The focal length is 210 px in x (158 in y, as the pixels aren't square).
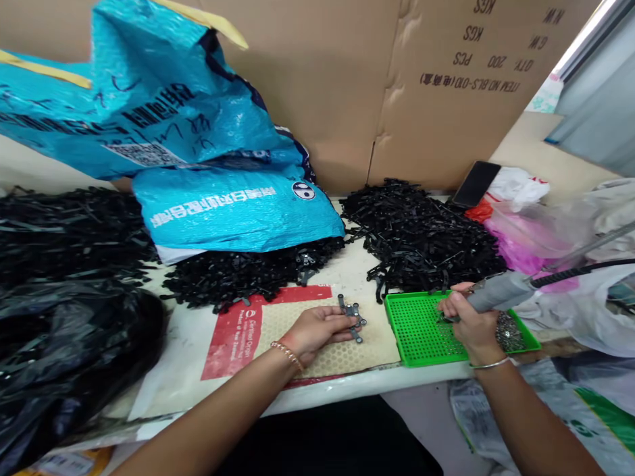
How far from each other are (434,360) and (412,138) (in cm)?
61.5

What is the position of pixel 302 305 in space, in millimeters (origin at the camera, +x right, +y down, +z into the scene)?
(-24, 168, 412)

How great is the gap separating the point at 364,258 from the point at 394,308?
16.4 centimetres

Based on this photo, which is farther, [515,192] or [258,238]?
[515,192]

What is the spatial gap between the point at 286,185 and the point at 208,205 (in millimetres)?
143

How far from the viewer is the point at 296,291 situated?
457 mm

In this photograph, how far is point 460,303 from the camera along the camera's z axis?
26.9cm

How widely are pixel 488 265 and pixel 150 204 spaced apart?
69.2cm

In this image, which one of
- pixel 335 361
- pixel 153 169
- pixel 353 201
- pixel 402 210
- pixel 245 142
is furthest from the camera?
pixel 353 201

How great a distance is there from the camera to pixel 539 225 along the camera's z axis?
424 mm

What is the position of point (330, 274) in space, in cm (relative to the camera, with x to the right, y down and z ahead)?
(3.2, 11.0, 48.0)

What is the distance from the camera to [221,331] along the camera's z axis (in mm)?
412

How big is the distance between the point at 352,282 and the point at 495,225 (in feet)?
1.265

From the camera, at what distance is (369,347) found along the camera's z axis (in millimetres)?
341

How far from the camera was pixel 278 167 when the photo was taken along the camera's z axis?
48.7 centimetres

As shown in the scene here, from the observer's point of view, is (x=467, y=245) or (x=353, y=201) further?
(x=353, y=201)

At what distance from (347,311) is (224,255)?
270 mm

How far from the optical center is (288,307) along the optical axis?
1.349ft

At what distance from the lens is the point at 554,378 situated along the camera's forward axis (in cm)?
50.1

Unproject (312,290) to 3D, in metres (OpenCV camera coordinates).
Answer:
(-0.008, 0.147, 0.454)

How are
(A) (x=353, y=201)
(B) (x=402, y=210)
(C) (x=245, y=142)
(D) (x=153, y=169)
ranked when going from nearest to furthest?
(C) (x=245, y=142)
(D) (x=153, y=169)
(B) (x=402, y=210)
(A) (x=353, y=201)

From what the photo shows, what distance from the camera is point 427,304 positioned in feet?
1.295
